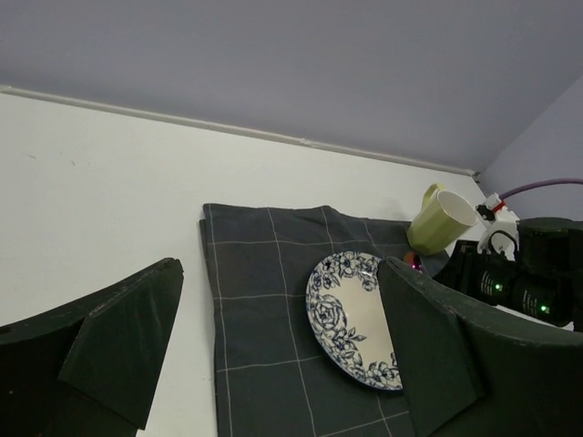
The placemat at <280, 387> is located 32 cm from the end effector's fingertips.
